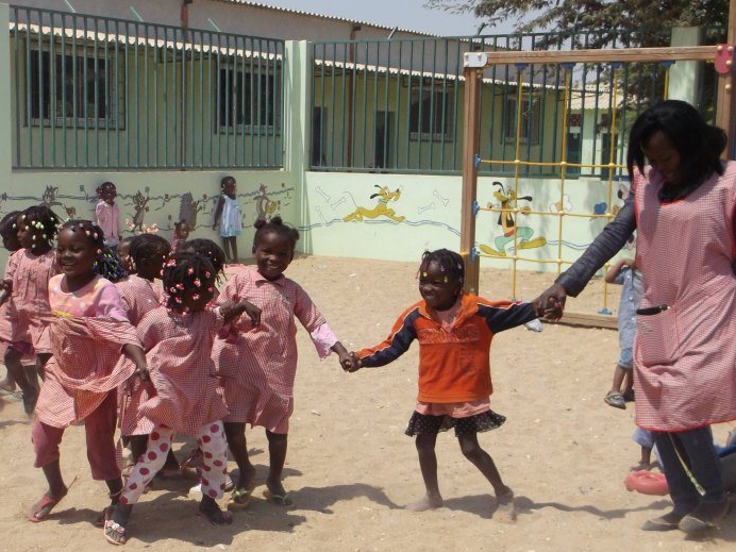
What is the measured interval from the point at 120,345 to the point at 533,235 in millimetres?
10995

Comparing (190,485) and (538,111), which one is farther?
(538,111)

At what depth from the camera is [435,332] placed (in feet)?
16.7

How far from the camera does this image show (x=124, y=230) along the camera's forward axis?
14.7m

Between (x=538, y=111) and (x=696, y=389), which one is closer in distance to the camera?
(x=696, y=389)

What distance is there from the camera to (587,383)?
8.32m

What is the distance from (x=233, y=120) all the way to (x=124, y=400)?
12.2 m

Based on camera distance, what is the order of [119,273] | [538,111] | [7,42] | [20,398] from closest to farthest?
[119,273]
[20,398]
[7,42]
[538,111]

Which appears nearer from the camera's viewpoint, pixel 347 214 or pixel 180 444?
pixel 180 444

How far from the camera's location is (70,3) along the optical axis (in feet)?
70.3

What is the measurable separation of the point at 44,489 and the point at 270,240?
173 centimetres

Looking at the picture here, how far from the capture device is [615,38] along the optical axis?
1478 cm

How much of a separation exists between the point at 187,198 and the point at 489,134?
8.20m

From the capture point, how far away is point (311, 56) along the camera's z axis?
17484 millimetres

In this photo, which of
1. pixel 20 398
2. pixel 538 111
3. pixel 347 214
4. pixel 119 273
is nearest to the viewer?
pixel 119 273

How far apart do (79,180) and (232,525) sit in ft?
32.7

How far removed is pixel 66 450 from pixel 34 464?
0.93m

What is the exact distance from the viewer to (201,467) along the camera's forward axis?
5030mm

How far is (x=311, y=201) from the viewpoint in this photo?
17448 millimetres

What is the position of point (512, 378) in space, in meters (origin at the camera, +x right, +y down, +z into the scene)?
(1.07, 0.76, 8.50)

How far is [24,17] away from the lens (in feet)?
49.6

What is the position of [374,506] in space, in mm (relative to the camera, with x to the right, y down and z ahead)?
(32, 1108, 5391)

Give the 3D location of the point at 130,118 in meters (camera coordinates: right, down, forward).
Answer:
(-3.24, -2.15, 15.19)
